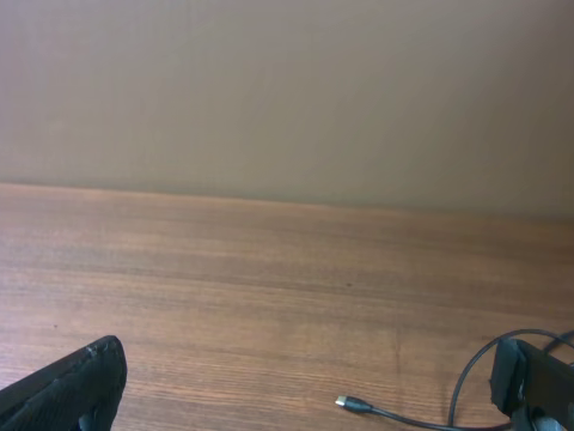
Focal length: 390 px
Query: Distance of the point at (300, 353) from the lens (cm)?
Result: I'd estimate 34.3 cm.
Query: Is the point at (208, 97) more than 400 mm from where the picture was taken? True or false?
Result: True.
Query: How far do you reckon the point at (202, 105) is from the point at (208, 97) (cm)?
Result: I'd say 1.7 cm.
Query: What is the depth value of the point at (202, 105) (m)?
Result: Roughly 0.600 m from the viewpoint.
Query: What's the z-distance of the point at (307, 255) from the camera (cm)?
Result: Roughly 49.0 cm from the viewpoint.
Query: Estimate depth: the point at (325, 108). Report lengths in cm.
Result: It's 57.6 cm away.
